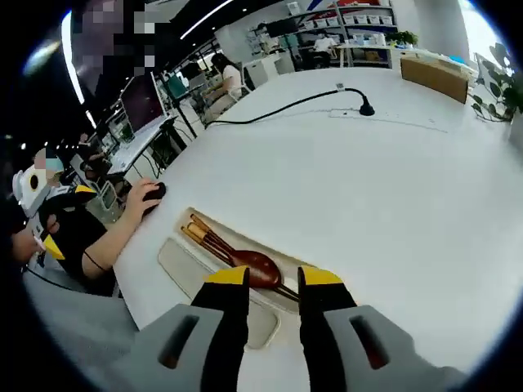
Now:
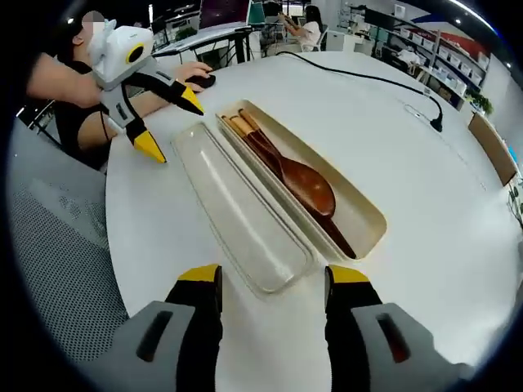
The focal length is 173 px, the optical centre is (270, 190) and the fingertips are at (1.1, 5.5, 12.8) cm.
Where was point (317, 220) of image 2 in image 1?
[272, 288]
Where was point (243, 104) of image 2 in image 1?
[191, 211]
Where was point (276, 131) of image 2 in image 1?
[222, 229]
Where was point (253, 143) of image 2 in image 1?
[210, 244]
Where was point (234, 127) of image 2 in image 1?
[192, 236]
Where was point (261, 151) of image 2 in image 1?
[217, 250]
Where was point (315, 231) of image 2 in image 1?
[274, 296]
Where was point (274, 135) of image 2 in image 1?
[223, 232]
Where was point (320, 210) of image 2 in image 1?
[272, 279]
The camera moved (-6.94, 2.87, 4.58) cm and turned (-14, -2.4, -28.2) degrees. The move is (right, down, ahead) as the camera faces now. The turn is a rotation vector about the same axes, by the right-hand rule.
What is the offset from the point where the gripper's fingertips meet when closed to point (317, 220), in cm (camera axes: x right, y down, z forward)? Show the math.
Same point in image 1: (272, 288)
Lens distortion: too large to triangulate
Depth by eye: about 13.5 cm
Right of the camera = (x - centre x) * depth / focal length = (317 - 270) * 13.5 / 173 = 3.7 cm
Down from the camera = (y - centre y) * depth / focal length = (220 - 190) * 13.5 / 173 = 2.3 cm
From the fingertips = (right, down, depth) - fingertips = (3.7, 2.3, 13.5) - (1.1, 5.5, 12.8) = (2.6, -3.2, 0.7) cm
Is that point where the fingertips would close? no
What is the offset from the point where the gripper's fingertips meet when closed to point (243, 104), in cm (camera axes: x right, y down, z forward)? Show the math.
Same point in image 1: (191, 211)
Lens distortion: too large to triangulate
Depth by eye: about 22.4 cm
Right of the camera: about -3.8 cm
Down from the camera: about -12.3 cm
From the fingertips = (right, down, depth) - fingertips = (-3.8, -12.3, 22.4) - (1.1, 5.5, 12.8) = (-4.9, -17.8, 9.6) cm
Is that point where the fingertips would close? no
